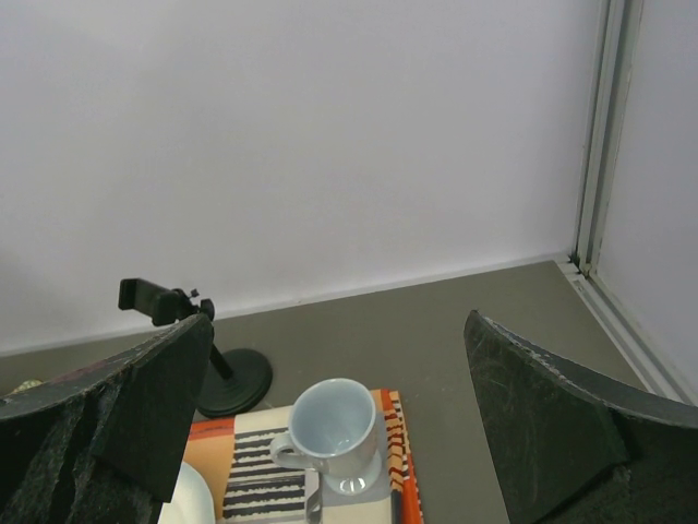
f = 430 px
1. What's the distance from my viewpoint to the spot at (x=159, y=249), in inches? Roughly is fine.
It's roughly 27 in from the lens.
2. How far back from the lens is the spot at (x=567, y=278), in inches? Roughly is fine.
The spot at (x=567, y=278) sits about 25 in away.
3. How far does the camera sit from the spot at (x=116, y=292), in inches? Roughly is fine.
About 29 in.
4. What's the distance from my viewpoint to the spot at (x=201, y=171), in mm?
Around 611 mm.
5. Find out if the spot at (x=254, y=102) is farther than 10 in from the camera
Yes.
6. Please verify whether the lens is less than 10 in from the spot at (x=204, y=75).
No.
